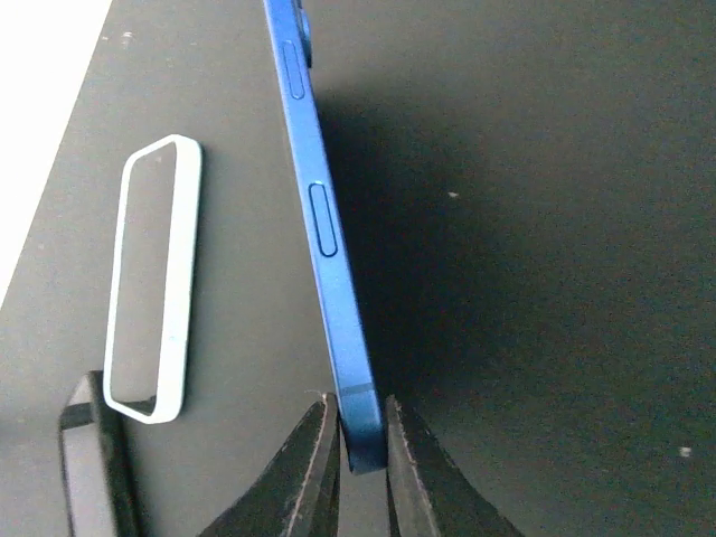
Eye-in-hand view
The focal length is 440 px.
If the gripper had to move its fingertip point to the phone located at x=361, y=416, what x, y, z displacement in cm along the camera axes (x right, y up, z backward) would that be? 0.0, 0.6, 1.5
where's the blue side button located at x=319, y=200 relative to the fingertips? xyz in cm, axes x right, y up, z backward -0.9, 4.7, 0.8
